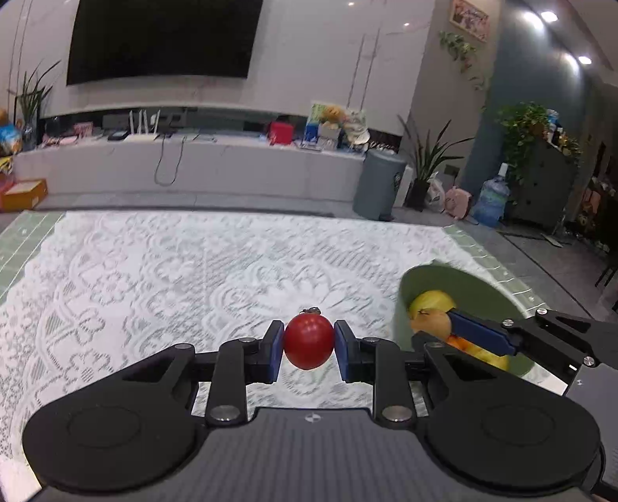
Q: What's the camera's distance to the spot at pixel (107, 187)? Measure in metres. Reply in plain English.
A: Close to 1.44 m.
Q: Which object, the spot at pixel (482, 122) or the spot at pixel (288, 298), has more distance to the camera? Reply in plain English.
A: the spot at pixel (482, 122)
Q: At what distance from the camera does the spot at pixel (553, 232) appear? Measure in metres. Reply in plain English.
A: About 2.71 m.
Q: Give the depth of the spot at pixel (111, 186) relative to the camera. Measure in metres. Reply in plain English.
A: I'd say 1.45 m.
Q: The spot at pixel (467, 125) is how far from the camera? Measure in metres. Reply in plain English.
A: I'd say 2.08 m.
Q: In three-dimensional space, how far apart are the spot at pixel (107, 187) and the spot at pixel (288, 298)? Measure in metres. Reply in plain English.
A: It's about 1.65 m.
Q: Please tell me the depth of the spot at pixel (404, 357) as seen from the camera. Measure in metres. Reply in plain English.
A: Somewhere near 0.10 m.
